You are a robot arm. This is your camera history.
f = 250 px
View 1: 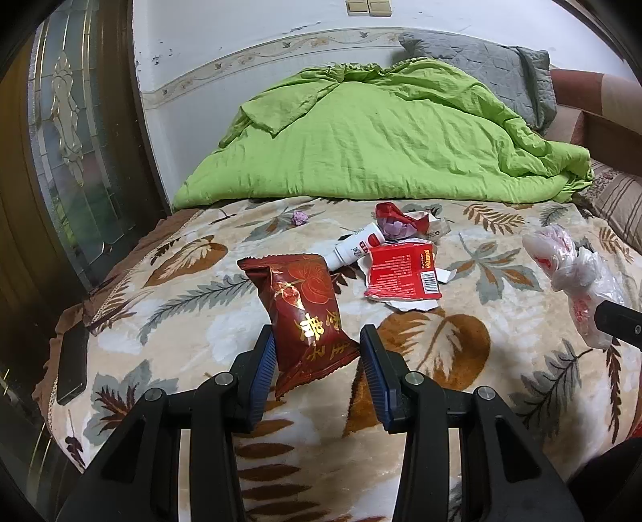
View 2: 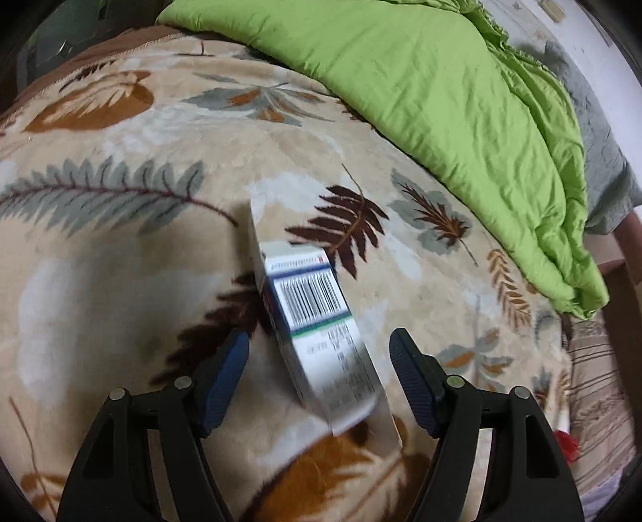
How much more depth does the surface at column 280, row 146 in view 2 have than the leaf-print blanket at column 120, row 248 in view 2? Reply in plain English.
8 cm, approximately.

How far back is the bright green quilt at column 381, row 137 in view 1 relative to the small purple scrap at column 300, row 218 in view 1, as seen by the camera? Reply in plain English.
By about 10 cm.

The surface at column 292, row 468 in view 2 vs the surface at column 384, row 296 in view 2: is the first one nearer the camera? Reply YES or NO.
YES.

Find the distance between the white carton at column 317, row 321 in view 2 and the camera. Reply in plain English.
Maybe 11 cm.

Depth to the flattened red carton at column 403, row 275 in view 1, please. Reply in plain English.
Somewhere near 28 cm.

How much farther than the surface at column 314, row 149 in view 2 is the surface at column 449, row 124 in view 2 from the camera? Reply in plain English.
Roughly 10 cm farther from the camera.

